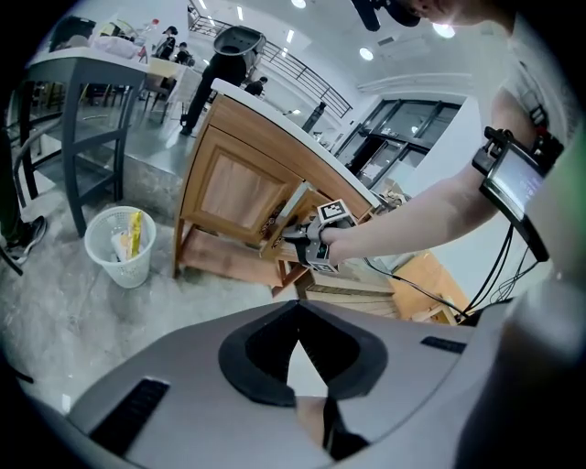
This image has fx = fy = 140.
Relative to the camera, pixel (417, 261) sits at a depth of 67.2in.
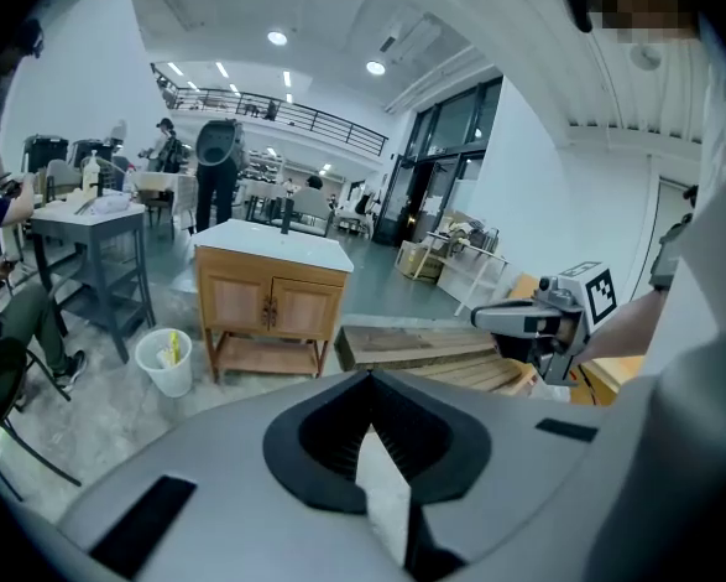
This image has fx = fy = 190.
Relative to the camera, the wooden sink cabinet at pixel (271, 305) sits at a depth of 28.1in.
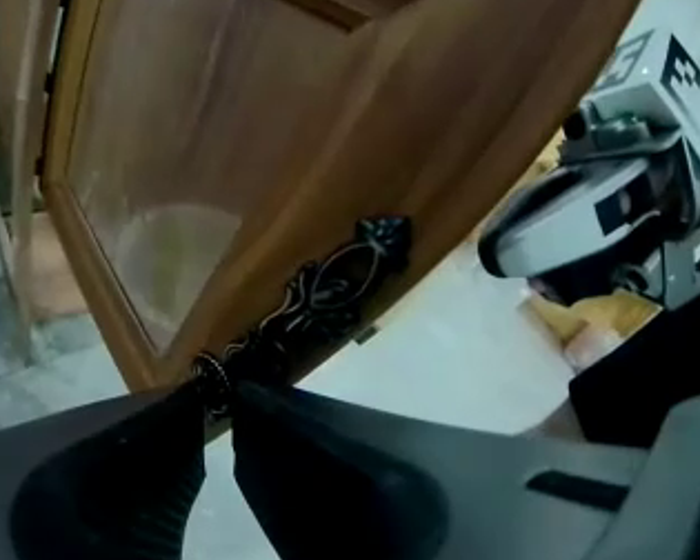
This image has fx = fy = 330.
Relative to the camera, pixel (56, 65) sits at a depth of 5.5in.
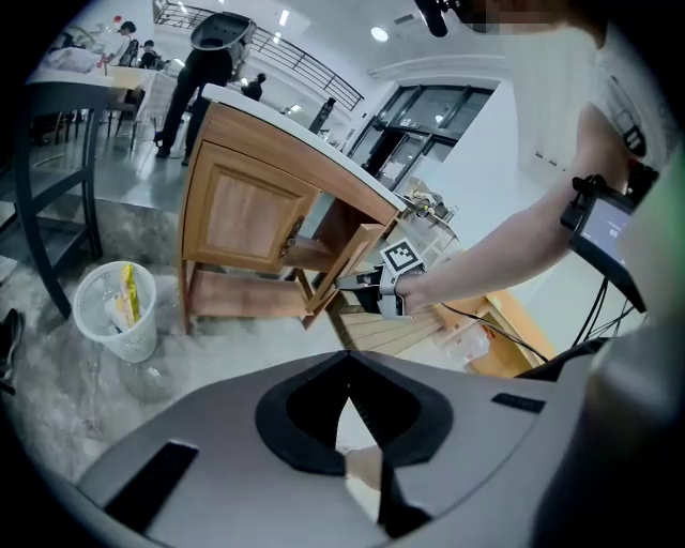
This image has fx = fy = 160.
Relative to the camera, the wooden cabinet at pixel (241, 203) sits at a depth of 12.2in.
